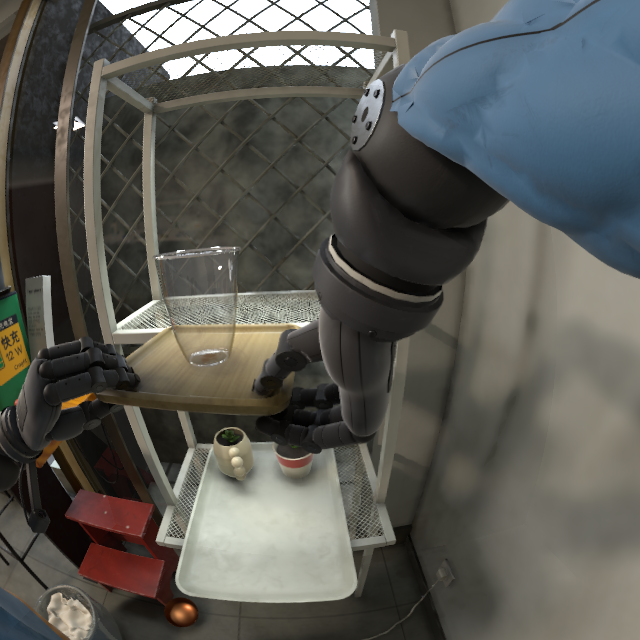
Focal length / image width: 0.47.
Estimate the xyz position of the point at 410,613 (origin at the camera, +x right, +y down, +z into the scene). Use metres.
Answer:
(0.337, 1.094, 0.708)

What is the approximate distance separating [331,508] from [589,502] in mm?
522

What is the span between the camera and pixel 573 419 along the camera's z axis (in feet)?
1.14

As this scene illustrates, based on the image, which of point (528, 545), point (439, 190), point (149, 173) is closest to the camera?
point (439, 190)

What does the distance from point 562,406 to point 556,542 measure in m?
0.26

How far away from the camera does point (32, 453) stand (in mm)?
187

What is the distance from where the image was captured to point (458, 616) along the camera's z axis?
532 mm

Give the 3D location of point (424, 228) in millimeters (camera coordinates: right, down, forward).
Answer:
(40, -35, 106)

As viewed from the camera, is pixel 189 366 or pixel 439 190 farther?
pixel 189 366

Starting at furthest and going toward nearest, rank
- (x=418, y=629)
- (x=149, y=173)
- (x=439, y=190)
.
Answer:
1. (x=418, y=629)
2. (x=149, y=173)
3. (x=439, y=190)

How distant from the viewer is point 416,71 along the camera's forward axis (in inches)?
2.44

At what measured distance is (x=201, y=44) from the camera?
11.43 inches

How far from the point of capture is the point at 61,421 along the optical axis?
20.0 cm

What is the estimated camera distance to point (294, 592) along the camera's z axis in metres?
0.39

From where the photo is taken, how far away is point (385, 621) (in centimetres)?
70.3

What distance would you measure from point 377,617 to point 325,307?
50.52 inches

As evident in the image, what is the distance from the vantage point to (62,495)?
737 mm

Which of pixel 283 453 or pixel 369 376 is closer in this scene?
pixel 369 376

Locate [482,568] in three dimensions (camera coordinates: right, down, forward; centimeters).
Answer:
(41.6, 63.6, 50.6)

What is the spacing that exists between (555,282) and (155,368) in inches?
23.44

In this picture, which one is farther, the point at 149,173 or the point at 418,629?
the point at 418,629

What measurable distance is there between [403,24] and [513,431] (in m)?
0.99

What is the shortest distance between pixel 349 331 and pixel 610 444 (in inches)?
17.95
